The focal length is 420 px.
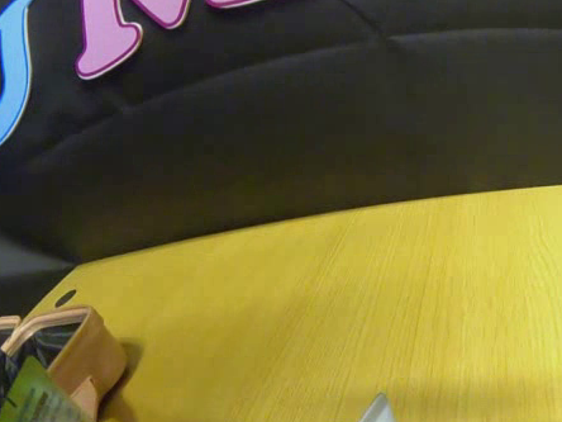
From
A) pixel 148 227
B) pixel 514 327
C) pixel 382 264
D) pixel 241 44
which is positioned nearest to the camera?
pixel 514 327

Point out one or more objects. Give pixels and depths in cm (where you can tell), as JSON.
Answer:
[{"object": "suitcase", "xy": [55, 356]}, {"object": "wooden table", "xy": [522, 338], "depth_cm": 21.8}]

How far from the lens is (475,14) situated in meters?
0.324

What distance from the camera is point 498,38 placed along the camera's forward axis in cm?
32.9

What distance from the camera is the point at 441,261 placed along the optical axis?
33.9 centimetres

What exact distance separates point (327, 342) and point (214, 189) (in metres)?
0.327

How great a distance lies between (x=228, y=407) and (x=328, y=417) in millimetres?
88

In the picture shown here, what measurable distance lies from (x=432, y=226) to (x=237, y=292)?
0.224m

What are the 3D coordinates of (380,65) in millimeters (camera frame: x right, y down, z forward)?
(85, -171, 388)

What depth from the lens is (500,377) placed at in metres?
0.198

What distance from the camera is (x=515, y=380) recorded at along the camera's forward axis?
190mm

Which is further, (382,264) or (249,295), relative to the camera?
(249,295)

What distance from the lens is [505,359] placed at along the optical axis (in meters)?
0.209

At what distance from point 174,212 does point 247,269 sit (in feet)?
0.675

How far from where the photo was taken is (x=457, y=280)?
305 millimetres

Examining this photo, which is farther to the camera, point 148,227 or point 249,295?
point 148,227

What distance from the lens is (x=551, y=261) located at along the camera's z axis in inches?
10.93

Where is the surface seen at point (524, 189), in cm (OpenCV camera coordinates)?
(27.2, -3.8, 40.6)
